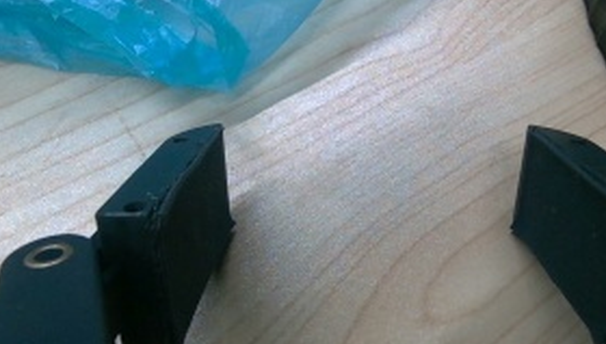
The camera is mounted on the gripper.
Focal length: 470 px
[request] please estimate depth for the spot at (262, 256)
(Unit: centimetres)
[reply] Approx. 10.6 cm.
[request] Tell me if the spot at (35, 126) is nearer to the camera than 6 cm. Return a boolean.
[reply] False
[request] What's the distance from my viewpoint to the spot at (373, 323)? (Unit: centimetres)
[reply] Approx. 9.8 cm.
